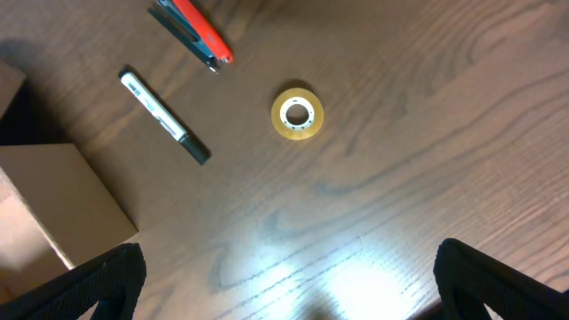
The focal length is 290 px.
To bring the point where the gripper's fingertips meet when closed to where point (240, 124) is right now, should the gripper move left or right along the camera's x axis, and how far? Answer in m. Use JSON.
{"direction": "left", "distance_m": 0.047}

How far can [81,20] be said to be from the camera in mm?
330

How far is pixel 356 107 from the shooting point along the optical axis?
31.8 centimetres

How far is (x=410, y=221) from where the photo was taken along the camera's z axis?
0.326m

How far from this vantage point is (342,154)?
32.4 centimetres

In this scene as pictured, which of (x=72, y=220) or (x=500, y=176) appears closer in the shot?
(x=72, y=220)

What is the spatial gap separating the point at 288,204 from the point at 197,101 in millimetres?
156

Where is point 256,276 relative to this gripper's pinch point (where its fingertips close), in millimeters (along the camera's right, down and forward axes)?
(-30, 106, 248)

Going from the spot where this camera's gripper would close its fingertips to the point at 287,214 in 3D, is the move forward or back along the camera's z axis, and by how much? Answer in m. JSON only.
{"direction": "forward", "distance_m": 0.239}

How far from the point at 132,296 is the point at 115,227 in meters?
0.269

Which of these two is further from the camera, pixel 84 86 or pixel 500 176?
pixel 84 86

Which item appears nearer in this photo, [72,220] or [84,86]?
[72,220]

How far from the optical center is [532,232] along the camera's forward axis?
1.047 ft

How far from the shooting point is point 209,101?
328 millimetres

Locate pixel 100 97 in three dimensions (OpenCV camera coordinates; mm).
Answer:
(-214, -72, 336)

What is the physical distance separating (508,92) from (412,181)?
0.138 m

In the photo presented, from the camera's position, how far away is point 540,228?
1.044ft

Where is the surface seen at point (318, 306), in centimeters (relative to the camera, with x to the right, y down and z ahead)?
(4.4, 17.6, 34.2)

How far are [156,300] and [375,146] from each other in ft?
1.059

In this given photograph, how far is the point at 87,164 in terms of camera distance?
1.113 ft

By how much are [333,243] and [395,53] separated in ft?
0.727

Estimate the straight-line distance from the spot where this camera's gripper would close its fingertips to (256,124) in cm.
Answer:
24.5

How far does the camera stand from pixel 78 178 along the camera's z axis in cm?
31.2

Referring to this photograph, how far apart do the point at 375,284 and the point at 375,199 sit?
0.101 metres

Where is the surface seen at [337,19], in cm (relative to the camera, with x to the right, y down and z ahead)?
(6.0, -15.1, 31.1)
